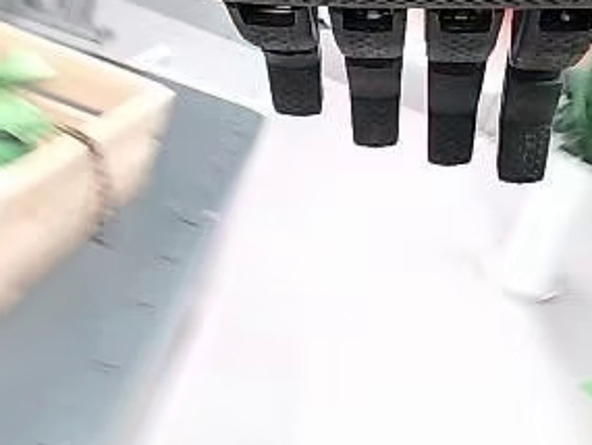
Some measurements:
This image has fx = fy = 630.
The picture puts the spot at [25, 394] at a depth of 48.0 cm.
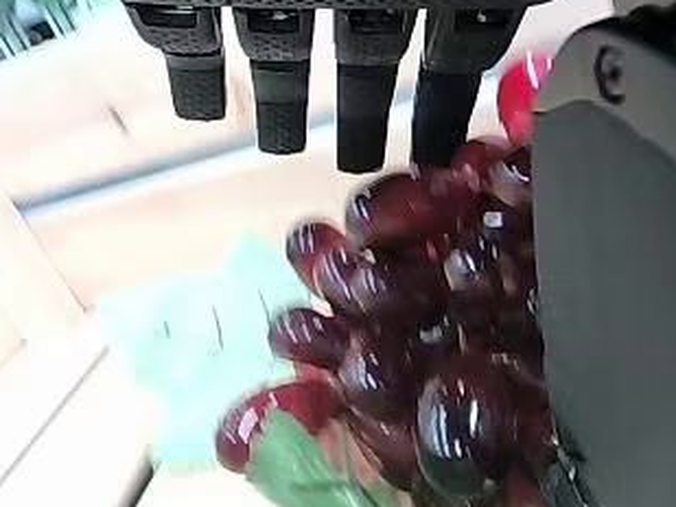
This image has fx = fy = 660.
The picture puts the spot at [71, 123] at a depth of 32.0 cm.
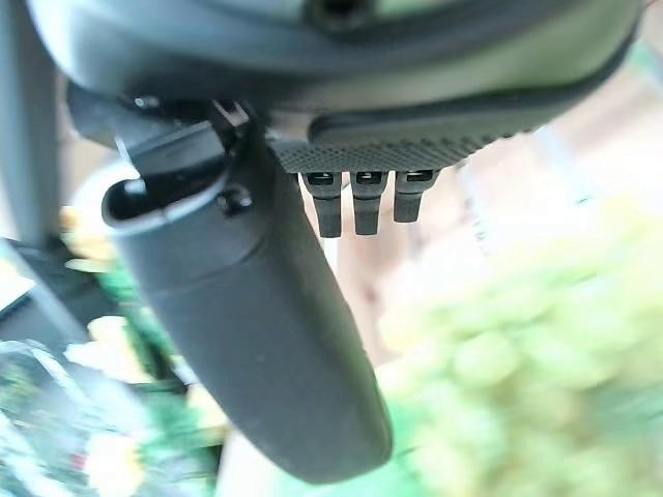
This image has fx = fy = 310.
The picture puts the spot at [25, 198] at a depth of 17.8 cm.
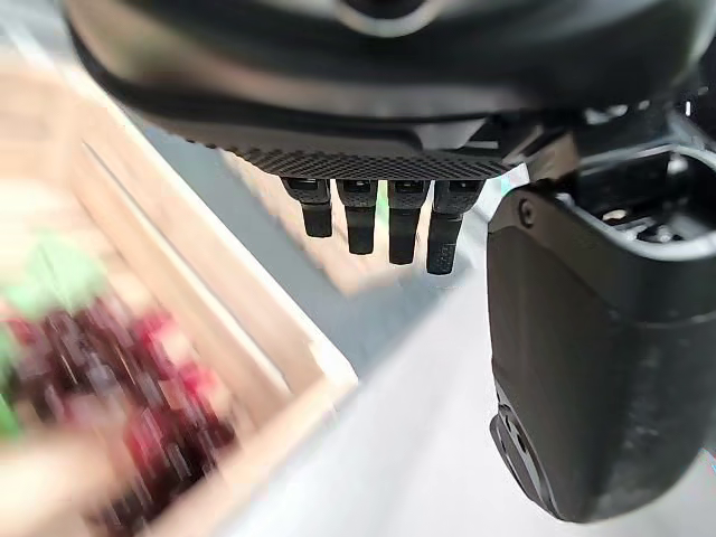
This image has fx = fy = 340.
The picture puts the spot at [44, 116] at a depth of 35.5 cm.
